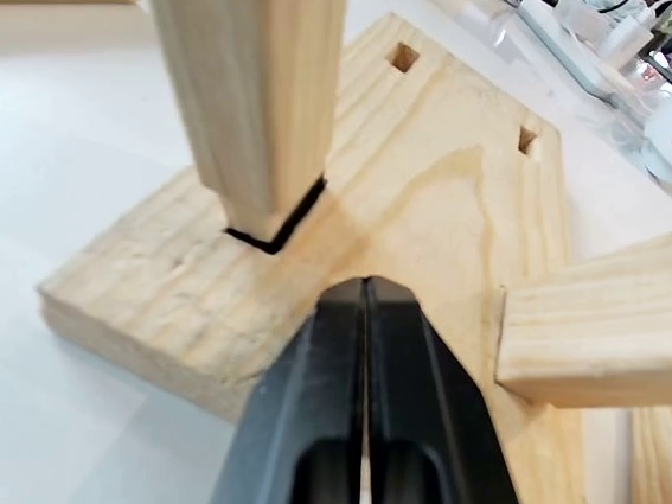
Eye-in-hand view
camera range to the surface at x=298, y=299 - 9.6 centimetres
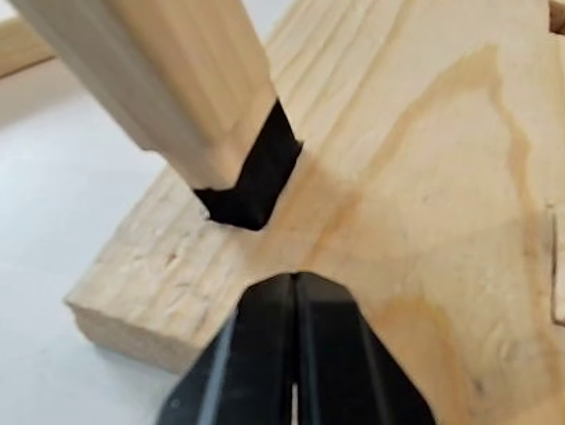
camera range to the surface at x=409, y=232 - 11.4 centimetres
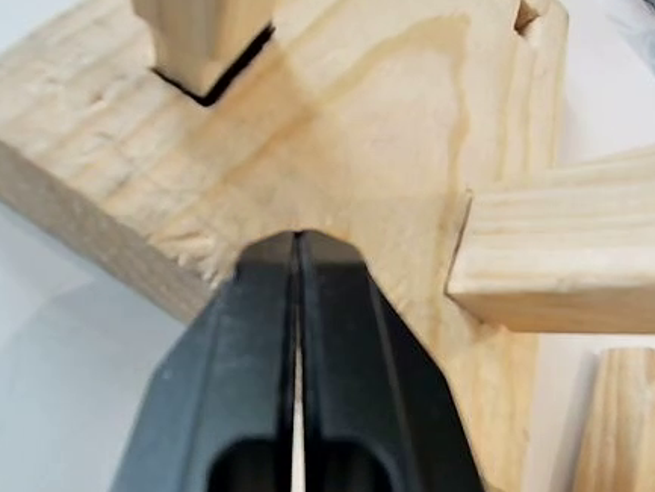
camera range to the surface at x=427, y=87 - 15.1 centimetres
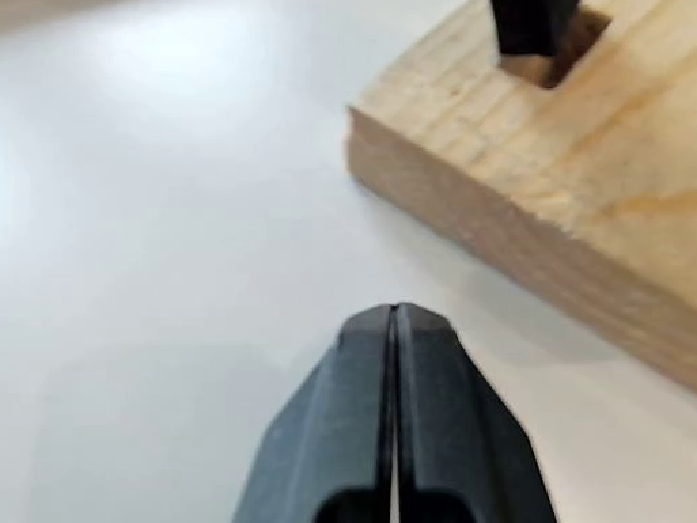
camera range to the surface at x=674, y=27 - 10.7 centimetres
